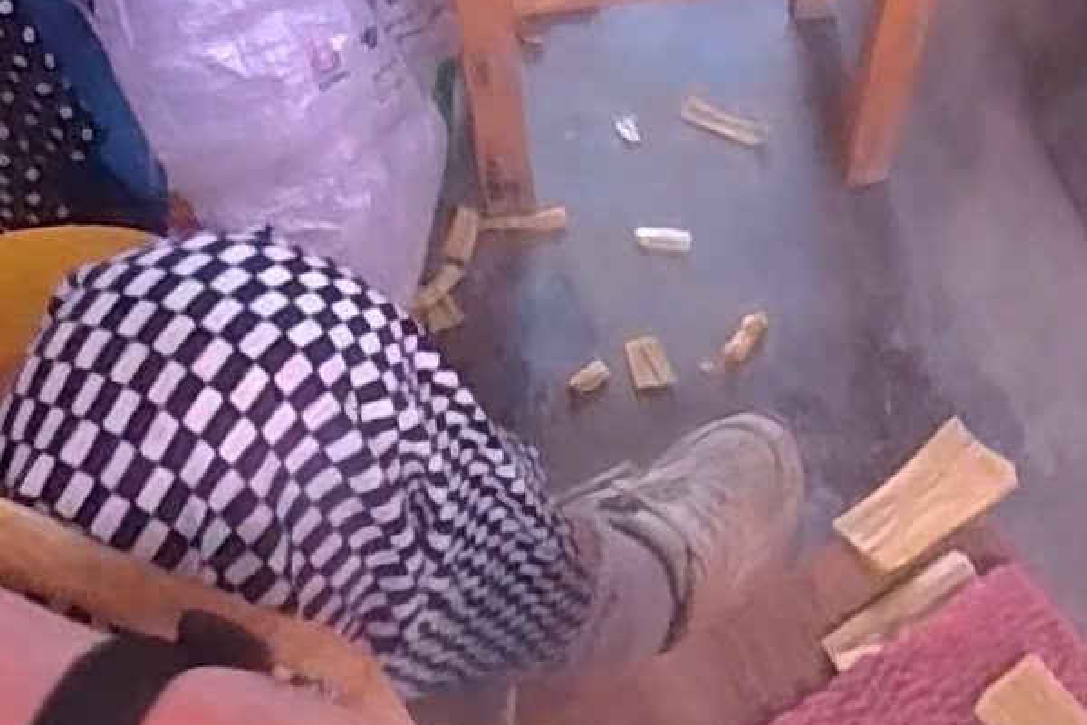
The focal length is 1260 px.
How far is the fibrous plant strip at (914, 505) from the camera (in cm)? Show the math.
Endpoints: (862, 559), (989, 447)
Real size: about 5.9 cm
Size in pixels = sqrt((989 - 862)^2 + (559 - 447)^2) = 169 px
Distance = focal length * real size / size in pixels = 1260 * 5.9 / 169 = 44.0 cm
